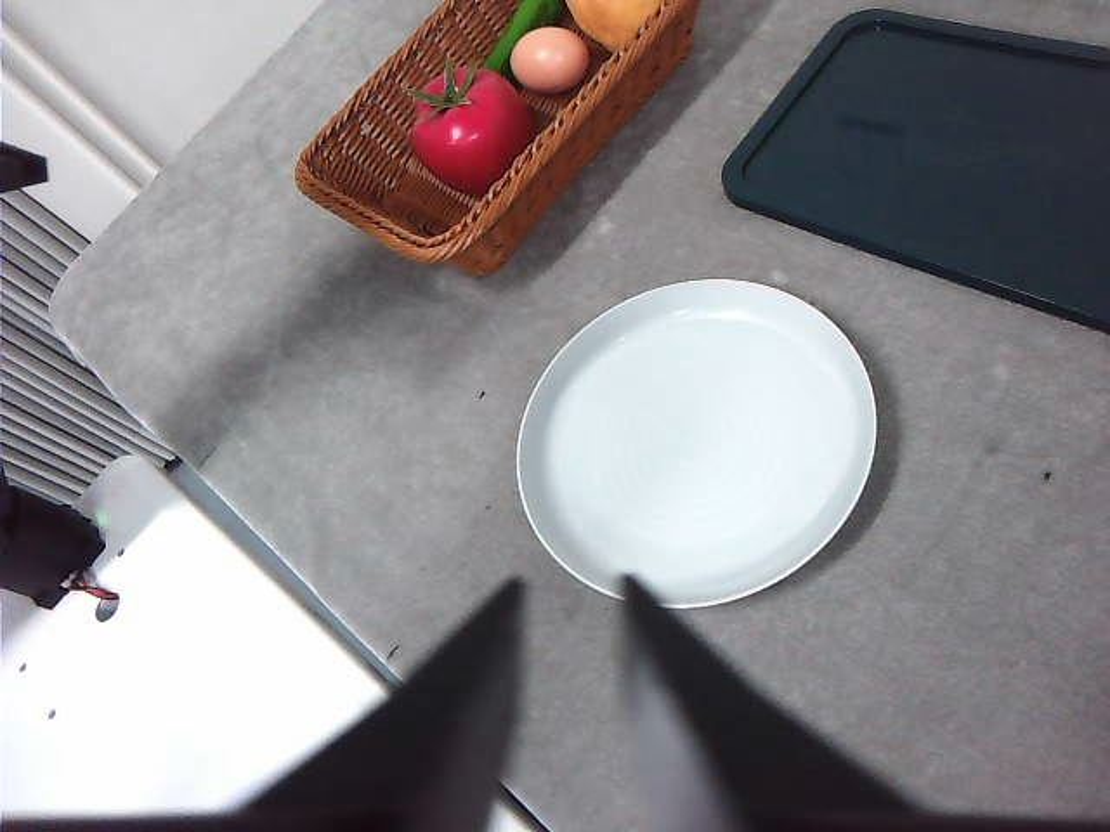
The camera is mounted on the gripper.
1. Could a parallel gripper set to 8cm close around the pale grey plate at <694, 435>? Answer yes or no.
no
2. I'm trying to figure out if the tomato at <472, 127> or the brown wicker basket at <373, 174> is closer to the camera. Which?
the tomato
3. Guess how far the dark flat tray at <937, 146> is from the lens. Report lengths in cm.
about 44.1cm
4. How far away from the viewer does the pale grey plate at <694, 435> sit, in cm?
about 41.3cm
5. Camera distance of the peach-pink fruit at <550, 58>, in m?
about 0.540m
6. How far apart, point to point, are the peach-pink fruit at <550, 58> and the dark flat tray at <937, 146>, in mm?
about 258mm
